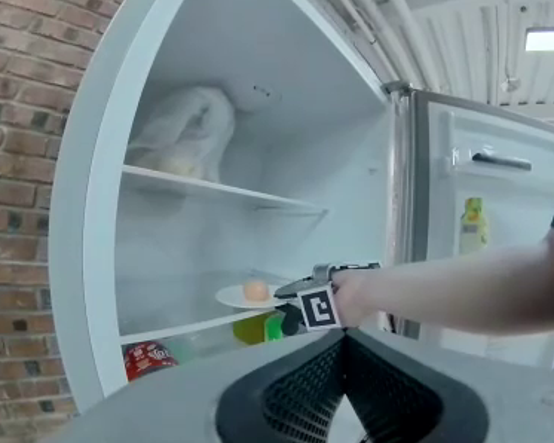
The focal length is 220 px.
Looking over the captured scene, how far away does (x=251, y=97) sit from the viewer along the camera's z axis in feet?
1.413

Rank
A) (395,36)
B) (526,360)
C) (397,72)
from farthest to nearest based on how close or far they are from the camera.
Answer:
(397,72) > (395,36) > (526,360)

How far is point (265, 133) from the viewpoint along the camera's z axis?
60.8 cm

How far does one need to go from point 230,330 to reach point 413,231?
1.830 ft

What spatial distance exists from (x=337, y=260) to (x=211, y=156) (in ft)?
1.120

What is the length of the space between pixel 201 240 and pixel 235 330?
256 mm

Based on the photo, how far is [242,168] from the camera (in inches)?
26.84

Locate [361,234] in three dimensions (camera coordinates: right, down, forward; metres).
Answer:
(0.175, 0.027, 0.445)

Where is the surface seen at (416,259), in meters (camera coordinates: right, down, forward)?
(0.251, 0.072, 0.352)

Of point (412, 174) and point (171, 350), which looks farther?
point (171, 350)

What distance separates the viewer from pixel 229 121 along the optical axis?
43.2 cm

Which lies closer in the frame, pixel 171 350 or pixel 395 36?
pixel 171 350

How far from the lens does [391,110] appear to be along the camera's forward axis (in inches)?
16.09

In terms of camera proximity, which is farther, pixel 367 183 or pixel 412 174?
pixel 367 183

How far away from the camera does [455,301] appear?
0.540 ft

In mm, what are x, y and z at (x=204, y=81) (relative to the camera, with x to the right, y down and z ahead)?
(-148, -255, 393)

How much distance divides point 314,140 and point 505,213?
48.6cm

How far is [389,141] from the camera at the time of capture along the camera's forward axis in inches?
16.09

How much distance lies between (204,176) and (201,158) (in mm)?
36

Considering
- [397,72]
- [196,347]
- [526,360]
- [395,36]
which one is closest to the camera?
[526,360]

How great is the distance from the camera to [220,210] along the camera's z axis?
2.129 feet

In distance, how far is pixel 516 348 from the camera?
259 millimetres

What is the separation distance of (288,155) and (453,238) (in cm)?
47.4
